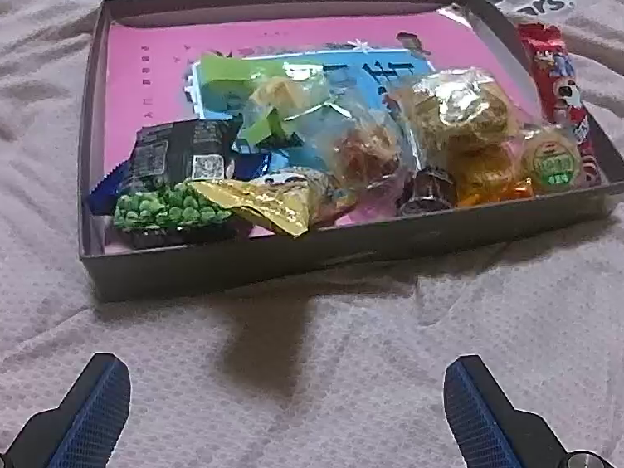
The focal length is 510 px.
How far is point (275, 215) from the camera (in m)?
0.16
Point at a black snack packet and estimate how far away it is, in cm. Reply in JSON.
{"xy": [170, 154], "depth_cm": 21.3}
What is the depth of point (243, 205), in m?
0.16
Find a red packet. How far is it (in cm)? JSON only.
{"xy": [548, 56], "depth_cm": 26.8}
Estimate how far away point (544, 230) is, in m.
0.26
